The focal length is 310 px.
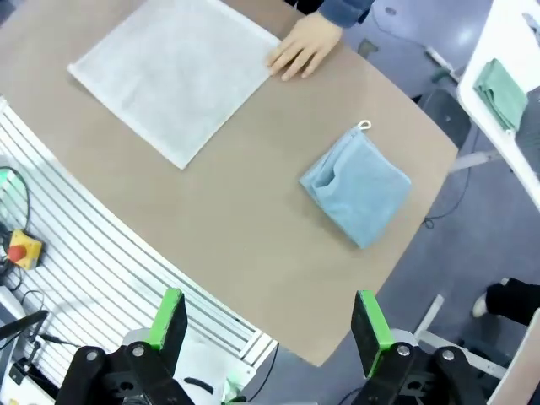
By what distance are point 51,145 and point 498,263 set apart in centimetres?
241.2

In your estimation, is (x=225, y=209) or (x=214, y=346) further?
(x=214, y=346)

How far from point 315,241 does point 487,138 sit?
1.891 meters

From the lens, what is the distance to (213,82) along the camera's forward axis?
1.852ft

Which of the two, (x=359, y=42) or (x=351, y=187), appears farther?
(x=359, y=42)

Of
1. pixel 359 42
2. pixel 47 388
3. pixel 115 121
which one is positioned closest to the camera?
pixel 115 121

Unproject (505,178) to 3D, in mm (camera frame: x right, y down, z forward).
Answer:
(1713, -218, 1751)

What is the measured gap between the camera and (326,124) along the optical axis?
592 mm

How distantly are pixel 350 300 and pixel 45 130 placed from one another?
72.6 cm

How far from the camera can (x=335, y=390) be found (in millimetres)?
1481

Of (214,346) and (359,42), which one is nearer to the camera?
(214,346)

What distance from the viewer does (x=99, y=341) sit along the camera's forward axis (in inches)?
24.43

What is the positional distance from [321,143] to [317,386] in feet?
4.673

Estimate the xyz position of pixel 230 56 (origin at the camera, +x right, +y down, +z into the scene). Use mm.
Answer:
(-83, -315, 573)

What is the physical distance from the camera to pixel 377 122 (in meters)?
0.612

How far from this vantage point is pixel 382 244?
59.2 cm

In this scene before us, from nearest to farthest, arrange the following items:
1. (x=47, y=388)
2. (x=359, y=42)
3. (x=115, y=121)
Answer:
(x=115, y=121), (x=47, y=388), (x=359, y=42)

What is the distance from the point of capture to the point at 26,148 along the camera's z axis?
61.8 centimetres

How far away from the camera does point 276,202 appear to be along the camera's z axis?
0.566 meters

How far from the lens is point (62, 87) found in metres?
0.515

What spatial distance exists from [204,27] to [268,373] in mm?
1535

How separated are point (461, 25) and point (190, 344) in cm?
274.1

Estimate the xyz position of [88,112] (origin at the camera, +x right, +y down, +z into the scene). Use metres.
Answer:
(-0.373, -0.195, 0.522)
